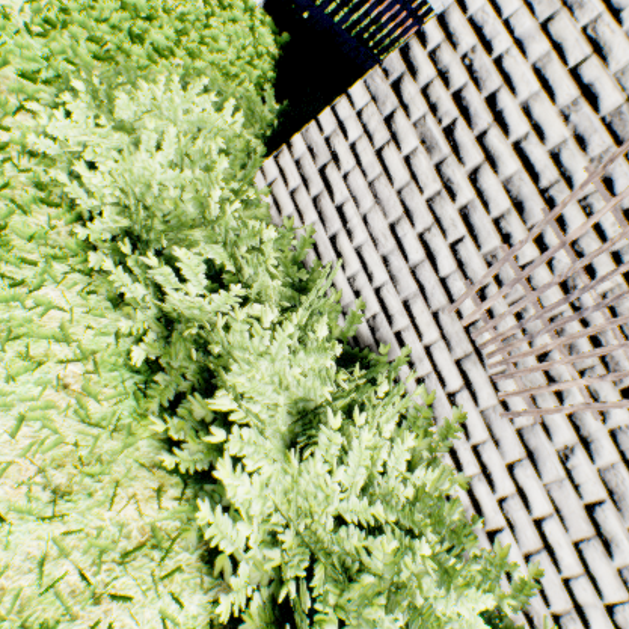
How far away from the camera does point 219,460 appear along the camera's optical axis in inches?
73.3

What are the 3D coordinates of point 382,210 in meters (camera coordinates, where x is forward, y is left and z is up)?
(2.48, -0.36, 0.55)

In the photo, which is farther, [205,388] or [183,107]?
[183,107]

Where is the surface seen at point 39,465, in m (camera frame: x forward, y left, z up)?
(2.08, 1.09, -0.60)

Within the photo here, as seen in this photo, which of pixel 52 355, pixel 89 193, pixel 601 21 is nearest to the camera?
pixel 601 21

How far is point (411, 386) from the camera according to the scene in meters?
2.44

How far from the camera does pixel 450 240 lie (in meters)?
2.28

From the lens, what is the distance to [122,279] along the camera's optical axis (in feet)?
7.17

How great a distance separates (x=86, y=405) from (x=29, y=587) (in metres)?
0.67

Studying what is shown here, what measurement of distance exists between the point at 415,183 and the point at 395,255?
38 cm

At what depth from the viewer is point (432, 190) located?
7.59 feet

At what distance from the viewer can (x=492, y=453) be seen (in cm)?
222

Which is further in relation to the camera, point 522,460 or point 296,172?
point 296,172

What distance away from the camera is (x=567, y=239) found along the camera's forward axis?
195 centimetres

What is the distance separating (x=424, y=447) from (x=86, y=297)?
1.77 m

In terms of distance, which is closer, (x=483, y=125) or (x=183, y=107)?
(x=483, y=125)

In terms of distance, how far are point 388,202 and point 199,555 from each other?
183 cm

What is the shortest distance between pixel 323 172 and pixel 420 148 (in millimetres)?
585

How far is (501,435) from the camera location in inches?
86.2

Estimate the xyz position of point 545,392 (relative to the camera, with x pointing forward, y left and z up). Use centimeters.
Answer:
(207, -102, -34)

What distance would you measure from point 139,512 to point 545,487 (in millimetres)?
1718

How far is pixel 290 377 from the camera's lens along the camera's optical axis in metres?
2.05

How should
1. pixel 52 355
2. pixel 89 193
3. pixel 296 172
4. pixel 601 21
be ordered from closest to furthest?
pixel 601 21 < pixel 52 355 < pixel 89 193 < pixel 296 172
